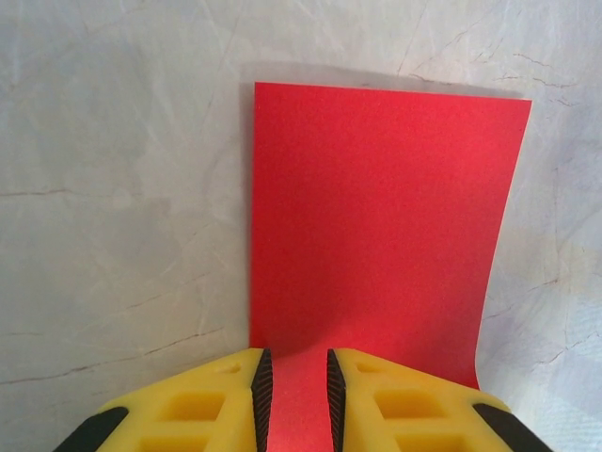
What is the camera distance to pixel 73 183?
0.062 metres

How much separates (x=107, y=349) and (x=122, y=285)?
1.4 centimetres

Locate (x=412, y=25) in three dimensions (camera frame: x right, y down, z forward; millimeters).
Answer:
(28, -49, 89)

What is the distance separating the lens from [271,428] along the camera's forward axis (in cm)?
10.0

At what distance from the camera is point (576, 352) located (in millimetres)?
209

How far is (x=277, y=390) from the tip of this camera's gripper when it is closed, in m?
0.011

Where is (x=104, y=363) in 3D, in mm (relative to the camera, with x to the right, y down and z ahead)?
(-38, 27, 73)

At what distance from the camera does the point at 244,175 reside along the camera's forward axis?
0.254ft

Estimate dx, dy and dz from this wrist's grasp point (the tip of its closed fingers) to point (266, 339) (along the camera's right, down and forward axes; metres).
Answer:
(-0.008, -0.008, -0.002)

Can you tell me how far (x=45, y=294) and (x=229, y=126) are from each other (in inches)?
1.77

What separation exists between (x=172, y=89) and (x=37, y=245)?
0.116ft

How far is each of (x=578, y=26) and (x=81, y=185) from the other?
0.519 feet

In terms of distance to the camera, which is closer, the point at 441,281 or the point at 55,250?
the point at 55,250

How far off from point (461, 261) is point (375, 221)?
0.046 metres

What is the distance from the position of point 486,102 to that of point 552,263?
0.095 metres

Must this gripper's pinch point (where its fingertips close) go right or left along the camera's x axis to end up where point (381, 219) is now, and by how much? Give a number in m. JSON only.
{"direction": "right", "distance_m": 0.022}

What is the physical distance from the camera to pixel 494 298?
0.475ft

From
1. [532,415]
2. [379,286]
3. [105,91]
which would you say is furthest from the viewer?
[532,415]

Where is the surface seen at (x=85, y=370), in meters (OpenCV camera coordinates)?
(-0.041, 0.028, 0.071)

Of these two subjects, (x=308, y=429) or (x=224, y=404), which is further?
(x=308, y=429)

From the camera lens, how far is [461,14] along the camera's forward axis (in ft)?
0.315

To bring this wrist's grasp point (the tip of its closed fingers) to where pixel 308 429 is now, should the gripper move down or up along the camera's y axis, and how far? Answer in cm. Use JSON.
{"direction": "down", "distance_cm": 2.4}

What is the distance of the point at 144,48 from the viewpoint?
2.44 inches

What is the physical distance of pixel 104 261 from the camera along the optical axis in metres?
0.068

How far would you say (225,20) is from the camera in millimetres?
67

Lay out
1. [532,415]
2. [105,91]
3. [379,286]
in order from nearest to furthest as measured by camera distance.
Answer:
[105,91] → [379,286] → [532,415]

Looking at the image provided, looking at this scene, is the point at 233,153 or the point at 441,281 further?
the point at 441,281
